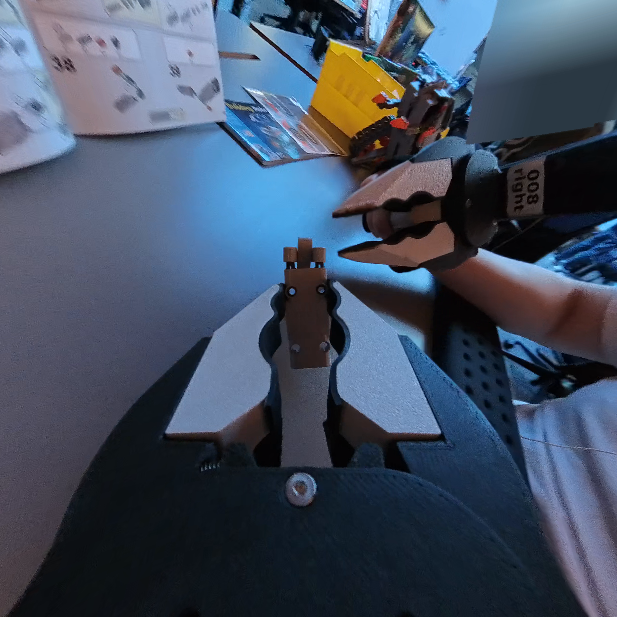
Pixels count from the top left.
the depth at the grey desk seen at 133,233? (in cm) 19.0 centimeters
Quick one: depth of the white instruction booklet seen at 110,63? (in cm) 20.5 centimeters
From where this photo was taken, how far away is the bare forearm seen at 534,310? (in cm) 32.5 centimeters
Estimate how far from the lens pixel 602,344 is. (in cm) 30.3 centimeters
What's the distance from my viewpoint to the small tan-grey brick assembly seen at 305,320? (in cm) 14.3 centimeters
Depth to pixel 195,339, please. (in cm) 17.1 centimeters
Tell me how far into the scene the flat blue printed box seen at 267,133 sits, measured from the camera. (in cm) 37.2 centimeters
Estimate depth: pixel 193,239. (in cm) 21.3 centimeters
